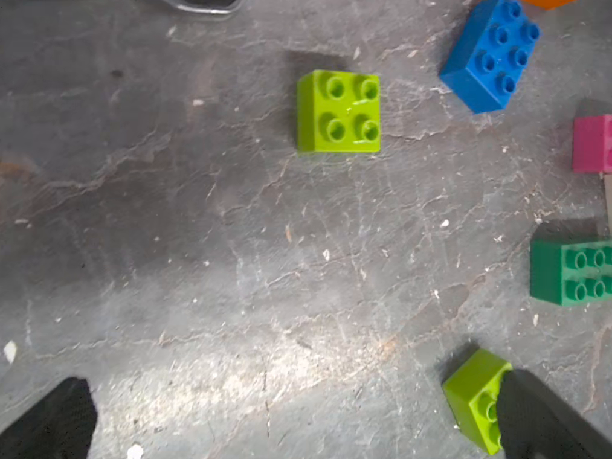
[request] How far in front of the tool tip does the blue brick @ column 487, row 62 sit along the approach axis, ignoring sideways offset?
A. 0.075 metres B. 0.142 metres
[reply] B. 0.142 metres
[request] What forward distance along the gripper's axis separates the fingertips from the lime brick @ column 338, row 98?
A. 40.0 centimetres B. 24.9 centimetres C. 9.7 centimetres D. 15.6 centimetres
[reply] C. 9.7 centimetres
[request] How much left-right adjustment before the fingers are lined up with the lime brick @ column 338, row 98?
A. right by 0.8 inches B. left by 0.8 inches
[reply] A. right by 0.8 inches
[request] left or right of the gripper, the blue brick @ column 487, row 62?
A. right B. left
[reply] A. right
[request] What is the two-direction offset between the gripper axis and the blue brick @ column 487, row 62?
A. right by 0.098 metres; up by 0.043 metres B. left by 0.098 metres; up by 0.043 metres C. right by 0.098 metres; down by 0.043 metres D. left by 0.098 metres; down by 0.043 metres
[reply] A. right by 0.098 metres; up by 0.043 metres
